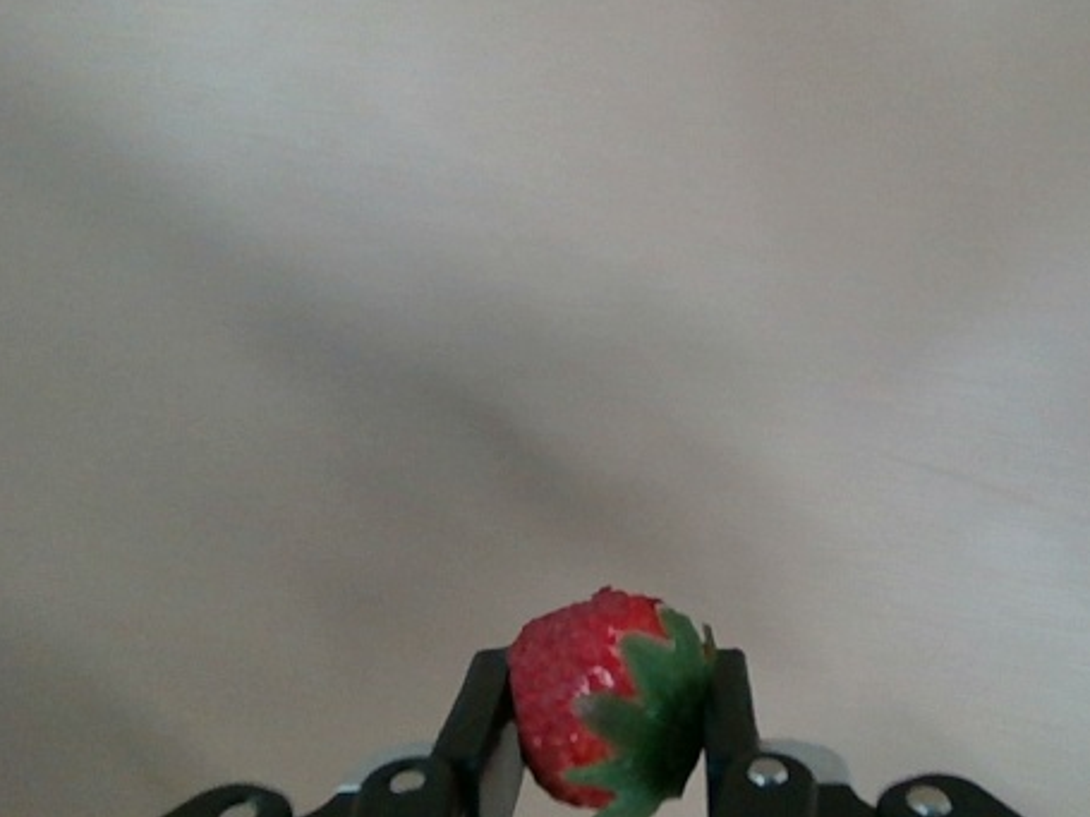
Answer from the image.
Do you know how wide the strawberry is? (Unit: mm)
About 28 mm, judging by the image.

